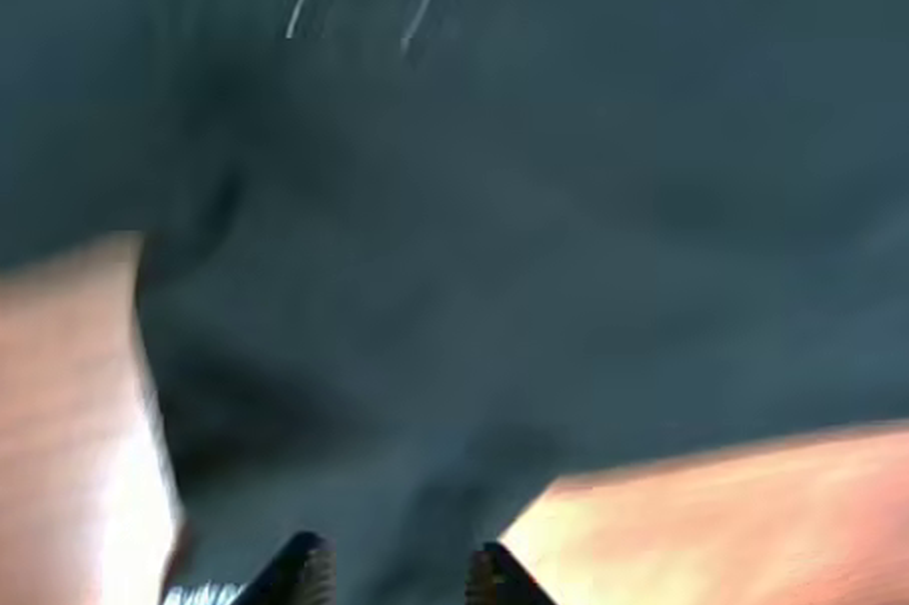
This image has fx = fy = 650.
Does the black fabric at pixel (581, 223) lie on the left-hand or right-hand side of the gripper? right
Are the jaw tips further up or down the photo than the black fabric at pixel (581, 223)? Down.
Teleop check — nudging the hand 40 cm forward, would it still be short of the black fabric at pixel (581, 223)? No.
